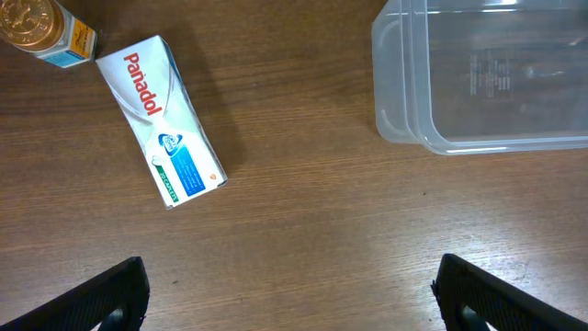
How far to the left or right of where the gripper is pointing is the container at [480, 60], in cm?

right 17.2

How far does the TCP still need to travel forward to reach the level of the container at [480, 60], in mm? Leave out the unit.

219

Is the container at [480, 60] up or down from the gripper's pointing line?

up

